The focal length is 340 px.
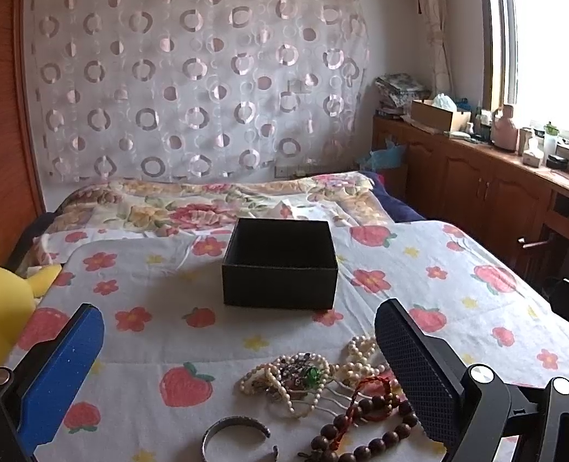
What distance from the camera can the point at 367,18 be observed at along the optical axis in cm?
201.7

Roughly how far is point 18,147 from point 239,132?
143.7 cm

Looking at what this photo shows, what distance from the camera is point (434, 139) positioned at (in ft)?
5.838

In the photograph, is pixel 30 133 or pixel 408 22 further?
pixel 408 22

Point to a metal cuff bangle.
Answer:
(237,451)

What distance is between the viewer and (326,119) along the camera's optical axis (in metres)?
2.236

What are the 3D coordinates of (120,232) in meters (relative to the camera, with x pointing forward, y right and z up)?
(1.048, -0.554, -0.010)

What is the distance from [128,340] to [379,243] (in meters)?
0.400

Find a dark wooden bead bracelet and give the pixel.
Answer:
[356,437]

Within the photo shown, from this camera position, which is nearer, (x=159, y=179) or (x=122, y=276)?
(x=122, y=276)

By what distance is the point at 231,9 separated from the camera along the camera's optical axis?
1772mm

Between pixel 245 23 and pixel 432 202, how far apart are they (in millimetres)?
1590

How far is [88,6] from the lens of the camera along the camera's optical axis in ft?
4.884

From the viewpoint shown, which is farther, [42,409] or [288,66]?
[288,66]

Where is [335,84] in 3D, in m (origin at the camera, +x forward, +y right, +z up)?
(2.148, 0.376, 0.994)

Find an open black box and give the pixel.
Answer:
(280,264)

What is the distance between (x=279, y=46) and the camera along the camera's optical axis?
6.413ft

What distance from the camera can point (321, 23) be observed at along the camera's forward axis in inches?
76.58

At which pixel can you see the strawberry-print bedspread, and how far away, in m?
[185,330], 0.342 m

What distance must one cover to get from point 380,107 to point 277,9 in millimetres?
1017

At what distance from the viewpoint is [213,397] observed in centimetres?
26.7
